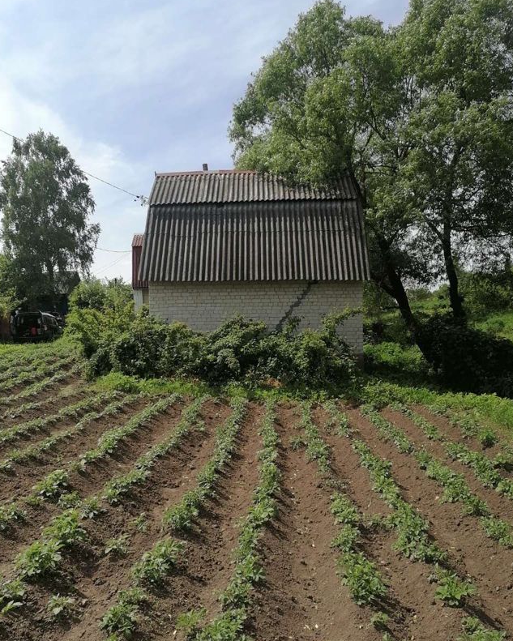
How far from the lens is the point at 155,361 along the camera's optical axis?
13.3 metres

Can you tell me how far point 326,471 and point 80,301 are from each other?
27.2 m

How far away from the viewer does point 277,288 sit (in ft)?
50.2

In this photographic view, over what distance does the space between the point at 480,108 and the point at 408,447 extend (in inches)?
413

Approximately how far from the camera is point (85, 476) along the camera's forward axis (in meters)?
6.80

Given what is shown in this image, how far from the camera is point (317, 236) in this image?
50.7ft

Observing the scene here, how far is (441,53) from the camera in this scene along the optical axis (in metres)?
15.1

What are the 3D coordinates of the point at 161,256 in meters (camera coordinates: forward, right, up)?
(15.34, -2.78, 1.88)

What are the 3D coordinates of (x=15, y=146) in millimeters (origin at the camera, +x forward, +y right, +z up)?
(35007, -16028, 11594)

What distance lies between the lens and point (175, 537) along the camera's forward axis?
5.31m

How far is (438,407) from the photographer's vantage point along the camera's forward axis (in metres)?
10.3

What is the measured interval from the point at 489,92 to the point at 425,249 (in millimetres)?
5002

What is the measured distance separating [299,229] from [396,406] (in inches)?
270

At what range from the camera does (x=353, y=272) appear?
14.8 meters

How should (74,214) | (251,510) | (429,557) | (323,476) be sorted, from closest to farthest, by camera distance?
(429,557) → (251,510) → (323,476) → (74,214)

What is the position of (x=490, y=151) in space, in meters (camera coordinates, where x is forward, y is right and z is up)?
(13.88, 6.22, 4.47)

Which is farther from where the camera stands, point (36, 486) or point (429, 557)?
point (36, 486)

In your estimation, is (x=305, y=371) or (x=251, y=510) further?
(x=305, y=371)

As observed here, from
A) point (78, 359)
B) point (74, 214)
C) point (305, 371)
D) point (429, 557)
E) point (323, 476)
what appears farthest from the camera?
point (74, 214)

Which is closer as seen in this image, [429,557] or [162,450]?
[429,557]

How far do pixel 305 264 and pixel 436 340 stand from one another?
458cm

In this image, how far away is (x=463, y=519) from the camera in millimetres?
5724

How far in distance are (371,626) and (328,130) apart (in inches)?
572
